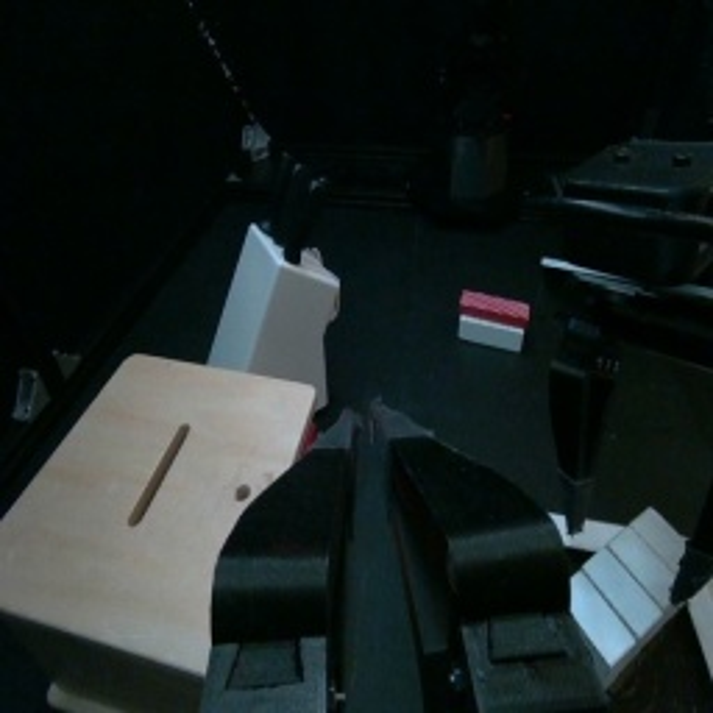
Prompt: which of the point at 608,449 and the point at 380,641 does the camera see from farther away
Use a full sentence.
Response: Measured from the camera, the farther of the point at 608,449 and the point at 380,641 is the point at 608,449.

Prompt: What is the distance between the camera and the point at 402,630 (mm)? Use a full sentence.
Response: In this image, the depth of the point at 402,630 is roughly 309 mm.

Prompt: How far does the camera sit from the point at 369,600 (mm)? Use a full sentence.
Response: Measured from the camera, the point at 369,600 is 323 mm away.

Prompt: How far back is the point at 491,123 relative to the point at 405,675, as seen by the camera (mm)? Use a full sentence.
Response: Along the optical axis, the point at 491,123 lies beyond the point at 405,675 by 366 mm.

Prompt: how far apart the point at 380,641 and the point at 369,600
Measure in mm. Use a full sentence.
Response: The distance of the point at 380,641 from the point at 369,600 is about 25 mm.

